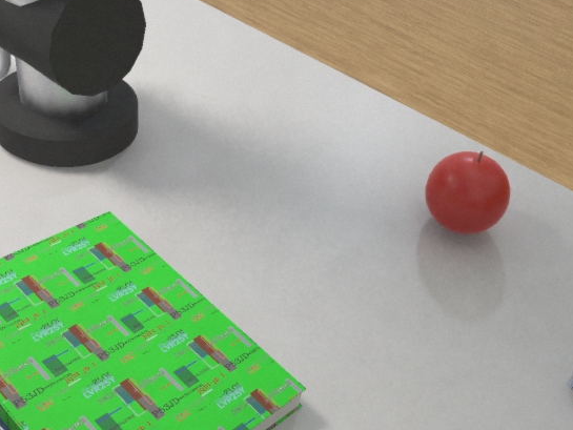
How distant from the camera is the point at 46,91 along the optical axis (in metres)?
0.67

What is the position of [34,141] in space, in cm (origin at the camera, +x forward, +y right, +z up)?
(67.0, -21.5, 6.2)

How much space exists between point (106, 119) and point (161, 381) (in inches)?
11.24

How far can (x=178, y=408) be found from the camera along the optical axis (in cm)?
48.5

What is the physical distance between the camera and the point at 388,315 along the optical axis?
59.8cm

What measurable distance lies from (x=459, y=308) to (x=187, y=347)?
0.23 metres

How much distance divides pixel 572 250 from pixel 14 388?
0.49 m

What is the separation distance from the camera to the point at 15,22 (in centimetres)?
62.3

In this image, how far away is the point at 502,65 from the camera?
9.094 feet

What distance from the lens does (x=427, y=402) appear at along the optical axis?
53.7cm

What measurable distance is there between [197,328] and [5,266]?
5.82 inches

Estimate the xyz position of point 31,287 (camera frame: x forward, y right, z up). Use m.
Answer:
(0.550, -0.181, -0.052)

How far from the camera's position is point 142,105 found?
78.2 centimetres

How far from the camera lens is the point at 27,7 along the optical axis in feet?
2.01

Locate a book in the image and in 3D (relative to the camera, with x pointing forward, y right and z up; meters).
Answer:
(109, 370), at (0.502, -0.115, -0.102)
